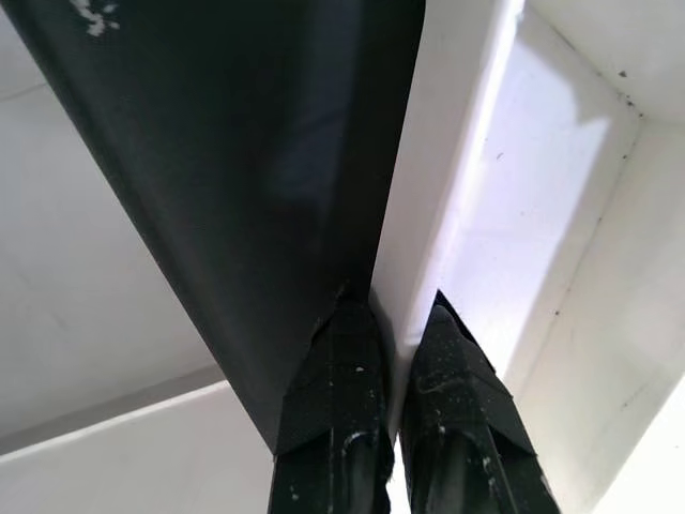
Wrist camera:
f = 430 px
depth at the spot at column 311, row 123	4 inches
depth at the spot at column 657, row 186	6 inches
depth at the spot at column 439, row 347	3 inches
depth at the spot at column 628, row 166	6 inches
depth at the spot at column 287, row 229	4 inches
depth at the spot at column 393, row 276	3 inches
true distance the spot at column 628, row 166 to the spot at column 311, row 123	5 inches
